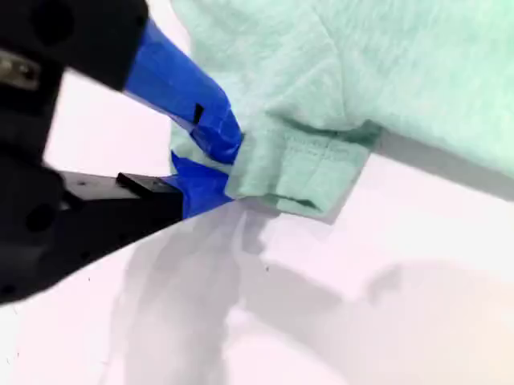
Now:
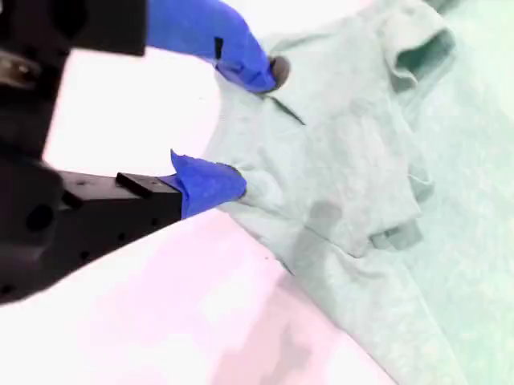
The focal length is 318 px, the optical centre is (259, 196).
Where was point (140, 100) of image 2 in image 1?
out of view
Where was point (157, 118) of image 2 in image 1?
out of view
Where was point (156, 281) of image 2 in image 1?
[152, 154]
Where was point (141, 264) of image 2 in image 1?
[135, 135]
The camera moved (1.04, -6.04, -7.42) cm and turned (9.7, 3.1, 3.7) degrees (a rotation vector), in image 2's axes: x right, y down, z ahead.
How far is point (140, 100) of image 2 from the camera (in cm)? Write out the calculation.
In image 1: out of view, so can't triangulate
Depth by eye: about 34.5 cm
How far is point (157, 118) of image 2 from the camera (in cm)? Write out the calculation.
In image 1: out of view, so can't triangulate
Depth by eye: about 31.9 cm
